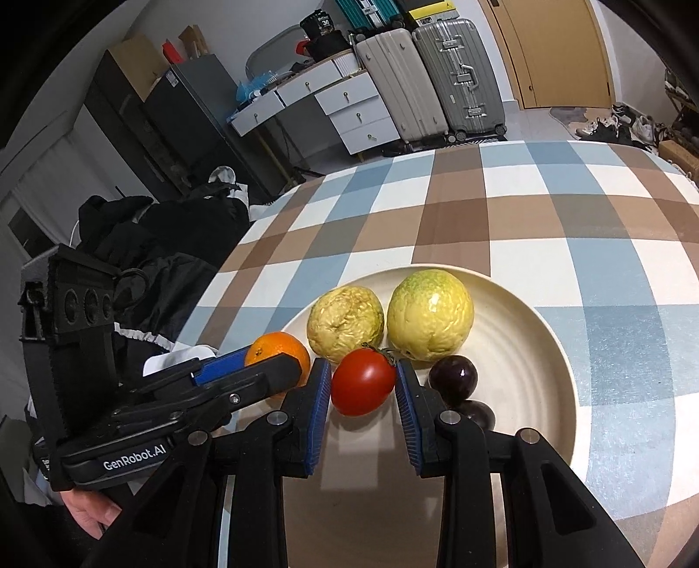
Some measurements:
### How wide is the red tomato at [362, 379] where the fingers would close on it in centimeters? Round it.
3

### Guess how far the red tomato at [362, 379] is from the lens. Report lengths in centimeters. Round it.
12

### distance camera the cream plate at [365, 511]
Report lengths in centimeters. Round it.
12

